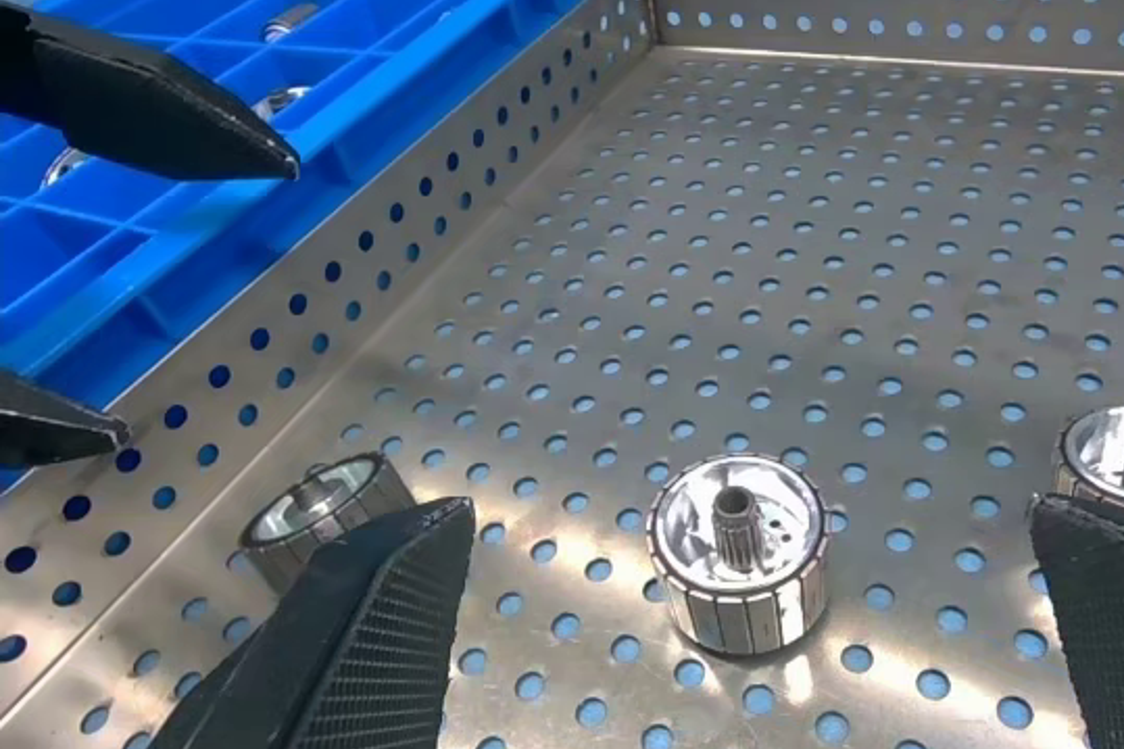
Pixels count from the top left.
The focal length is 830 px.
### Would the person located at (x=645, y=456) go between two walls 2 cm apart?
can't see any person

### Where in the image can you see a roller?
(x=737, y=549)

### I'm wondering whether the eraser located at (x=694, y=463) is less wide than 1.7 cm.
not in frame

